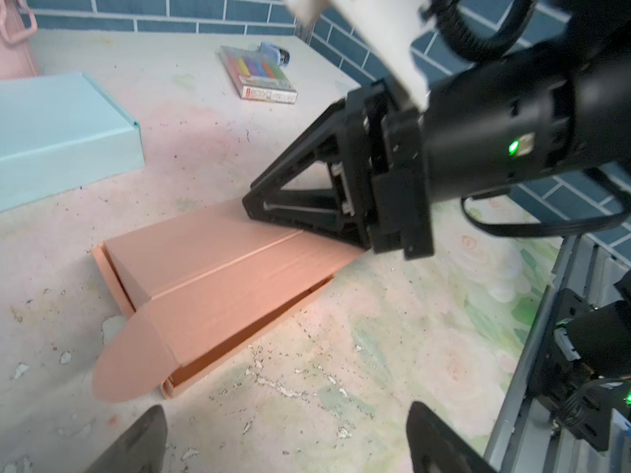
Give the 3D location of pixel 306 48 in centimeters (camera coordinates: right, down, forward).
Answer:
(-2.9, -42.9, 71.4)

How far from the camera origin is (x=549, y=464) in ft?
0.845

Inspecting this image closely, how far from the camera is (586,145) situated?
0.131 m

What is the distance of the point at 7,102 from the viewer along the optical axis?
8.83 inches

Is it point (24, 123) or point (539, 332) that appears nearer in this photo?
point (24, 123)

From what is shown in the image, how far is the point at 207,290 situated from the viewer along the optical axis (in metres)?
0.127

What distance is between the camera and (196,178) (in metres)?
0.310

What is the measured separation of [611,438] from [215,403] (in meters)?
0.387

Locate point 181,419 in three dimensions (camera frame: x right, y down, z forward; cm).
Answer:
(-9.0, 11.4, 17.0)

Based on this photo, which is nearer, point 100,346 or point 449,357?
point 100,346

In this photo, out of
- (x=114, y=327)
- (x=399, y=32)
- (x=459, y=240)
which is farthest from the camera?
(x=459, y=240)

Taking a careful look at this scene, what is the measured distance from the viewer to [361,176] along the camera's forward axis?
0.141 metres

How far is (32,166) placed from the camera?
0.681 ft

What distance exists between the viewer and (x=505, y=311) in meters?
0.363

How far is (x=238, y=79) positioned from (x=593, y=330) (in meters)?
0.553

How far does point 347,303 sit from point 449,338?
0.117 m

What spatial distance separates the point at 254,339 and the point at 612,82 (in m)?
0.228
